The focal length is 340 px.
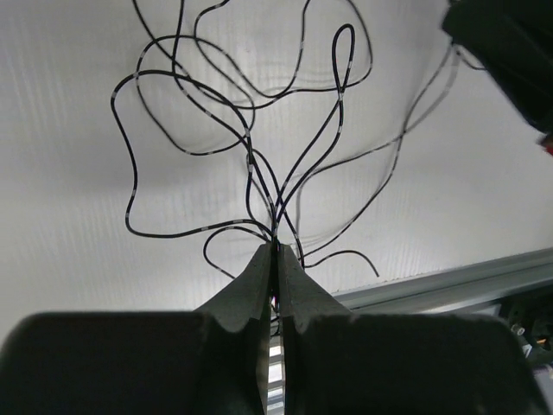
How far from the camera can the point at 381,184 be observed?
247mm

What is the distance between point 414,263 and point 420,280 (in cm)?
2.4

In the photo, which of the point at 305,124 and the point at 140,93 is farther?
the point at 305,124

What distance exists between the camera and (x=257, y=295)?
9.0cm

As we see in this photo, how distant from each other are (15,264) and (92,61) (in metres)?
0.120

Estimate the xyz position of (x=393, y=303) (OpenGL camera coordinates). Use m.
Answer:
(0.103, -0.081, -0.302)

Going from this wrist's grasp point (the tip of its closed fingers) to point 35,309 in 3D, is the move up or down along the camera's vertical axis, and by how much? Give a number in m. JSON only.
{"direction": "down", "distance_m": 0.041}

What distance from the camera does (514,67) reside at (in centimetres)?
15.3

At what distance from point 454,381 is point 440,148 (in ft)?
0.833

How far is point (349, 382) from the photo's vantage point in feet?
0.098

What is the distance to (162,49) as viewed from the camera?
6.81 inches

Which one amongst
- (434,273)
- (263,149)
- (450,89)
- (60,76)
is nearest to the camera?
(60,76)

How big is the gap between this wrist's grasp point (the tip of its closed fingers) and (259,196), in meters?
0.077

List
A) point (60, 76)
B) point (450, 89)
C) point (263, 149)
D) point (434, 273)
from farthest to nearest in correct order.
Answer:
point (434, 273) > point (450, 89) > point (263, 149) > point (60, 76)

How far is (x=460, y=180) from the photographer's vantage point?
0.887ft

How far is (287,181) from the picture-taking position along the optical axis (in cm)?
22.3

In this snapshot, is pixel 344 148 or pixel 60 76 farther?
pixel 344 148

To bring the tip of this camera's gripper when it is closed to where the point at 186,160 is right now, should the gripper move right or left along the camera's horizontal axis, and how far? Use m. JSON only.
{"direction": "left", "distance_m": 0.052}

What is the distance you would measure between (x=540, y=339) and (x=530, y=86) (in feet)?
1.117

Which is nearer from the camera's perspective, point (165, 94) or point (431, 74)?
point (165, 94)

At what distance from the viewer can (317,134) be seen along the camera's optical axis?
0.217 m

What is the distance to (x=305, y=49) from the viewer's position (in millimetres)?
195

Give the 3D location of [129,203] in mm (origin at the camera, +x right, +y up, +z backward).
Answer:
(-87, 5, -196)

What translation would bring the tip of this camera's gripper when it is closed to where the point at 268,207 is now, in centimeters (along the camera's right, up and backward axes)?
(-0.5, 2.1, -7.6)

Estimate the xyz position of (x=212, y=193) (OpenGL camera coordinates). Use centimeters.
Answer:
(-4.1, 1.2, -21.0)

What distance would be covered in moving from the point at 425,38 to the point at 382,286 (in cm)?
19.0

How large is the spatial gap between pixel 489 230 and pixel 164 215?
0.279 m
